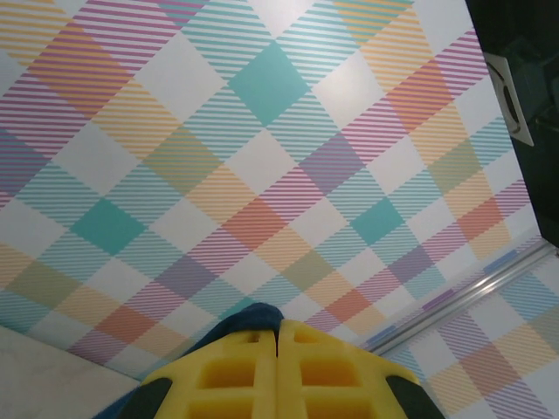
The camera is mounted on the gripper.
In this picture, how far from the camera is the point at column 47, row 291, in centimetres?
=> 61.1 centimetres
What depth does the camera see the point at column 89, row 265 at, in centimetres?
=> 60.0 centimetres
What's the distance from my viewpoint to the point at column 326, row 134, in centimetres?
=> 54.8 centimetres
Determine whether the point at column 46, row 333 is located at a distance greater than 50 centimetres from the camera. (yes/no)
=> yes
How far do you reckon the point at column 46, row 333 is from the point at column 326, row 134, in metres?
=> 0.651 metres
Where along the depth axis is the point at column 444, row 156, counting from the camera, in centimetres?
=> 61.8 centimetres
